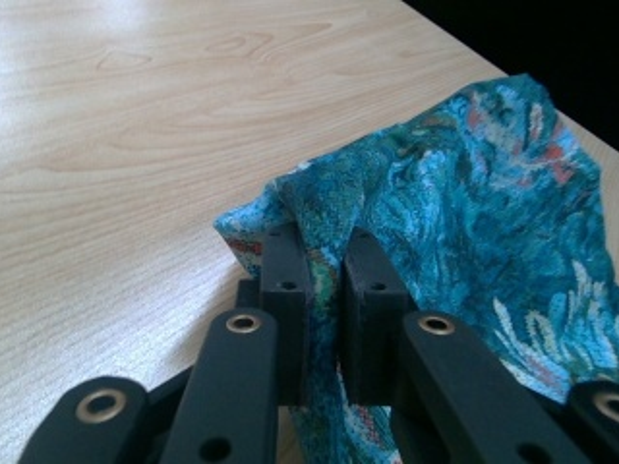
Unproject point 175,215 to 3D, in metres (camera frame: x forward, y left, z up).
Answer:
(0.161, 0.053, 0.006)

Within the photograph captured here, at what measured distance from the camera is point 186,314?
0.451ft

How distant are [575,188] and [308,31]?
0.214 m

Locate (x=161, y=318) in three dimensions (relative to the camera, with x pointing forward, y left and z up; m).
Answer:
(0.133, 0.048, -0.028)

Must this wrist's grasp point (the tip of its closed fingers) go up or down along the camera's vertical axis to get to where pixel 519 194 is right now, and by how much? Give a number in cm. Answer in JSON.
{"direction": "up", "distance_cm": 2.3}

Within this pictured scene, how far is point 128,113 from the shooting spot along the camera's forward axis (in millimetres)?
186

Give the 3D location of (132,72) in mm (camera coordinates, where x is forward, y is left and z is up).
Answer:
(206, 90, 81)

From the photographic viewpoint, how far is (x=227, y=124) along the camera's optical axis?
0.682 ft

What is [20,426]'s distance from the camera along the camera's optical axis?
10.1 centimetres

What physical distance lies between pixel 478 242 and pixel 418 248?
1.58 inches

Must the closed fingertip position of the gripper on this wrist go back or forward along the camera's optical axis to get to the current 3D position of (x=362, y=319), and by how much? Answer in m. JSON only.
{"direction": "back", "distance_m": 0.035}

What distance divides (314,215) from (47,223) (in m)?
0.099

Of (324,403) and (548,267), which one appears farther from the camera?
(548,267)

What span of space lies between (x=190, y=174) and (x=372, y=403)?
0.129 m

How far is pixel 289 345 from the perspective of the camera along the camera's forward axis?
0.079 m

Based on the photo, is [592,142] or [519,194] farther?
[592,142]

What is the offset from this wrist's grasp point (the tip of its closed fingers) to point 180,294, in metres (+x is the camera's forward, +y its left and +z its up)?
(0.028, 0.046, -0.015)

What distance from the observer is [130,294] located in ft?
0.439

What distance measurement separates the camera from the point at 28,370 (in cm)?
10.9

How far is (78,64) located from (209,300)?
140 millimetres

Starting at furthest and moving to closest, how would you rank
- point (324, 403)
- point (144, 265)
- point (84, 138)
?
point (84, 138), point (144, 265), point (324, 403)

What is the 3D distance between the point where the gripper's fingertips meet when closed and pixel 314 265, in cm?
1.9

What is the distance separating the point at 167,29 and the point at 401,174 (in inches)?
6.74

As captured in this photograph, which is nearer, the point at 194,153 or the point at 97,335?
the point at 97,335

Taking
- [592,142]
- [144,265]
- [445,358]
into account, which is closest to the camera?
[445,358]

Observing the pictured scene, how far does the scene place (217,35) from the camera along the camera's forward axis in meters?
0.259

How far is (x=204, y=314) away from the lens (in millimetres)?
140
